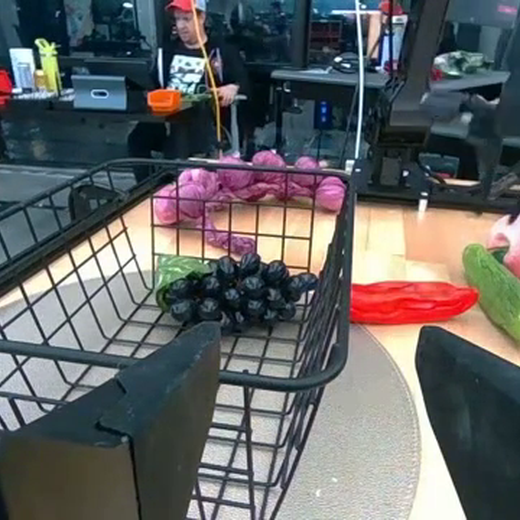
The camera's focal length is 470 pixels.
sideways alignment to the basket at (51, 332) (inches): left 8.0
the cucumber at (510, 305) lateral position vs fingertips (inches): right 7.9
forward distance from the jaw tips along the gripper's pointing direction to the basket at (51, 332) (inches): 10.0
